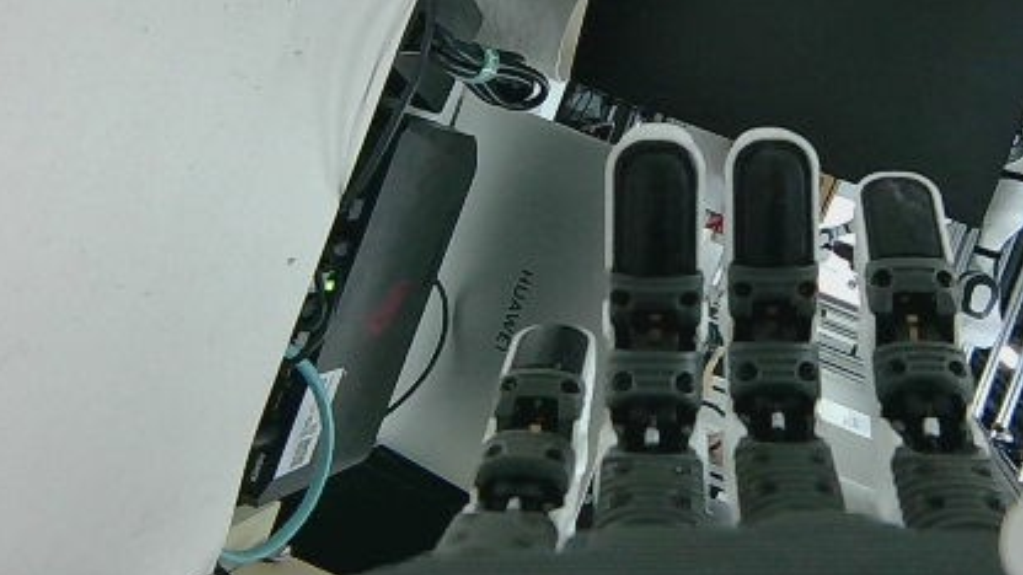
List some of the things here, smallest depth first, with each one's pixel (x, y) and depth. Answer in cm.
1. teal cable: [308, 372]; 69.4 cm
2. coiled black cable: [500, 77]; 75.9 cm

